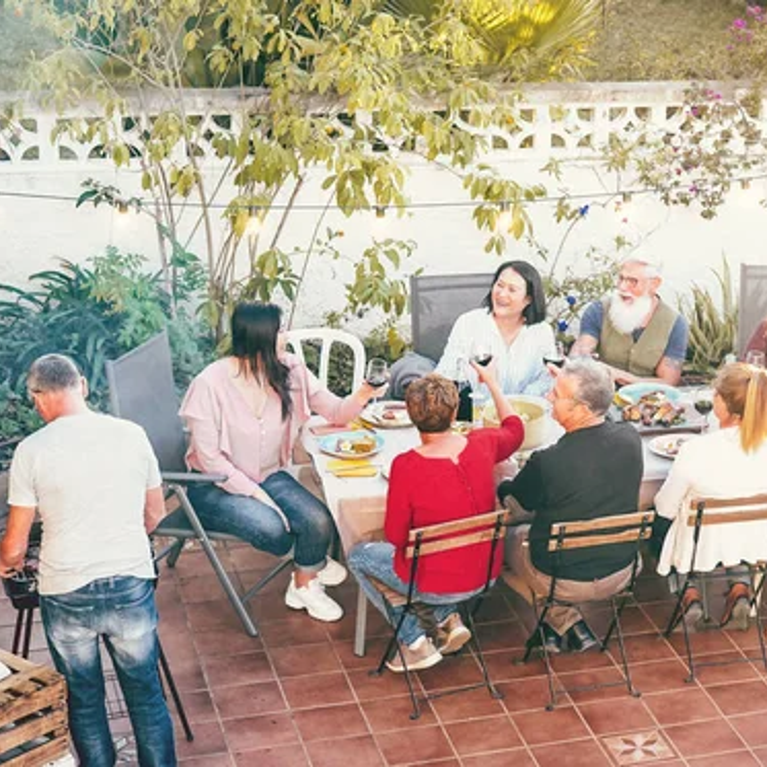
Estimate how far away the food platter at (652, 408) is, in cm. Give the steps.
Edges: (614, 405), (691, 405)
Physical size ≈ 31.8 cm
Size in pixels = 691 − 614 = 77 px
Focal length ≈ 1440 px
Depth = focal length × physical size / size in pixels = 1440 × 31.8 / 77 = 594.7 cm
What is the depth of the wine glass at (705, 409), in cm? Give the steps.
Edges: (702, 386), (706, 432)
Physical size ≈ 18.4 cm
Size in pixels = √((706 − 702)² + (432 − 386)²) = 46 px
Depth = focal length × physical size / size in pixels = 1440 × 18.4 / 46 = 576.0 cm
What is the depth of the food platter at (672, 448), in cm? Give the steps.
Edges: (648, 448), (696, 435)
Physical size ≈ 19.5 cm
Size in pixels = √((696 − 648)² + (448 − 435)²) = 50 px
Depth = focal length × physical size / size in pixels = 1440 × 19.5 / 50 = 561.6 cm
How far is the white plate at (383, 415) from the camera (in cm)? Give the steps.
Edges: (360, 417), (409, 418)
Physical size ≈ 20.2 cm
Size in pixels = √((409 − 360)² + (418 − 417)²) = 49 px
Depth = focal length × physical size / size in pixels = 1440 × 20.2 / 49 = 593.6 cm
